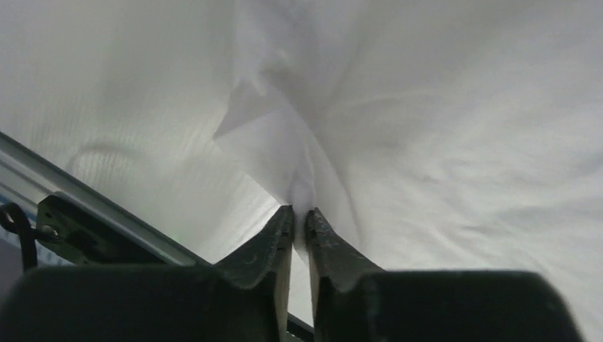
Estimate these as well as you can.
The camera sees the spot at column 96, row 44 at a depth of 17.6 centimetres.
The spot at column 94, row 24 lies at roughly 17.0 centimetres from the camera.
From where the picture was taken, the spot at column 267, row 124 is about 17.1 centimetres away.
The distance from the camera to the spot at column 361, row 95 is 15.4 centimetres.
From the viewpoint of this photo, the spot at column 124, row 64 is 17.8 centimetres away.
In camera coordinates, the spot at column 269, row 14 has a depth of 14.3 centimetres.
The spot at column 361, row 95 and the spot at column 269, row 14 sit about 5.4 centimetres from each other.
